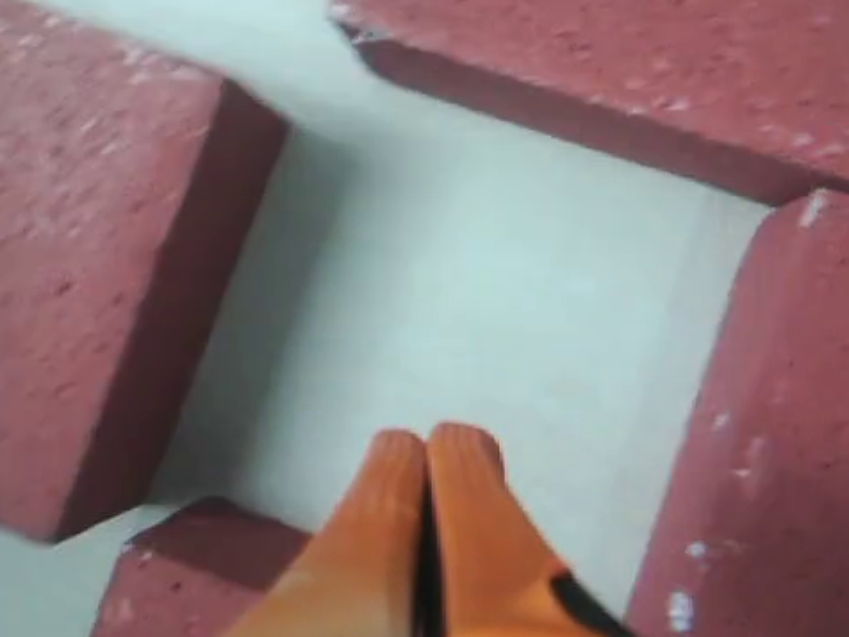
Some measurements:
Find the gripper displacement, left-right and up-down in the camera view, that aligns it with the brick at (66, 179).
Translate 83 mm to the left and 18 mm up.
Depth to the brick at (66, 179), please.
It's about 204 mm away.
